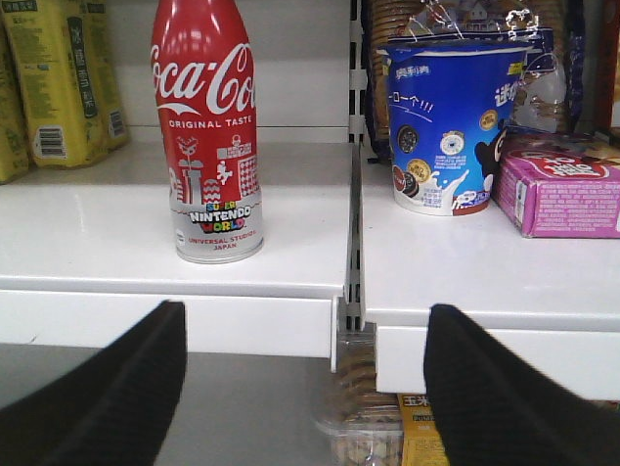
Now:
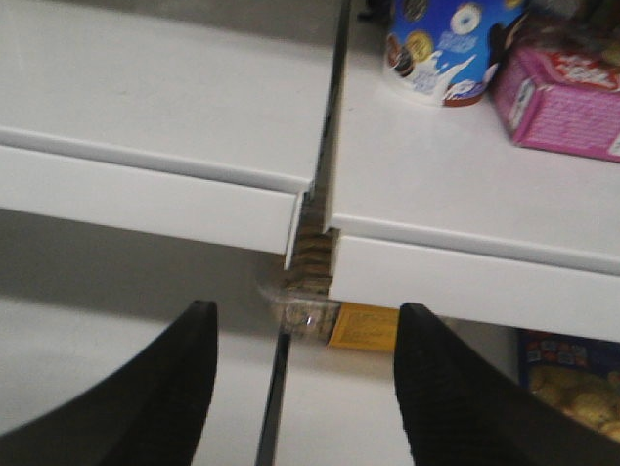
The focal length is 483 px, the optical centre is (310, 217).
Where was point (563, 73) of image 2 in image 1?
[551, 171]
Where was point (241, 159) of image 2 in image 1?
[280, 276]
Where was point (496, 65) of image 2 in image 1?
[491, 175]
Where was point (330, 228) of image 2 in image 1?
[367, 322]
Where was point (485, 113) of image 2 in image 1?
[494, 215]
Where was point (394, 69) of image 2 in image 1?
[403, 191]
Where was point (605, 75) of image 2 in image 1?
[591, 167]
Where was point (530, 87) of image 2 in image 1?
[523, 186]
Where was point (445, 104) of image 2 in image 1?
[455, 213]
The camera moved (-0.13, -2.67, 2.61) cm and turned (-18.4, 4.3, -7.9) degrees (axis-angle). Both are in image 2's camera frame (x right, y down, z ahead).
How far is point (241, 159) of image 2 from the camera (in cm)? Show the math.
Match in image 1: (280, 276)
Lens distortion: small
With the camera's turn undone = (280, 276) rotated by (18.4, -4.3, 7.9) degrees = (245, 112)
Shift in y = 112 - 159 = -47 px
Pixels from centre = 112 - 217 = -105 px
Depth = (focal length * move down - pixels from centre * move ahead) / shift = (483 * (-2.67) - (-105) * 2.61) / (-47) = (-1289.61 - (-274.05)) / (-47) = -1015.56 / (-47) = 21.6 cm
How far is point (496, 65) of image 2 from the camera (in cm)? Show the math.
Match in image 1: (491, 175)
Lens distortion: small
With the camera's turn undone = (491, 175) rotated by (18.4, -4.3, 7.9) degrees = (478, 37)
Shift in y = 37 - 65 = -28 px
Pixels from centre = 37 - 217 = -180 px
Depth = (focal length * move down - pixels from centre * move ahead) / shift = (483 * (-2.67) - (-180) * 2.61) / (-28) = (-1289.61 - (-469.8)) / (-28) = -819.81 / (-28) = 29.3 cm
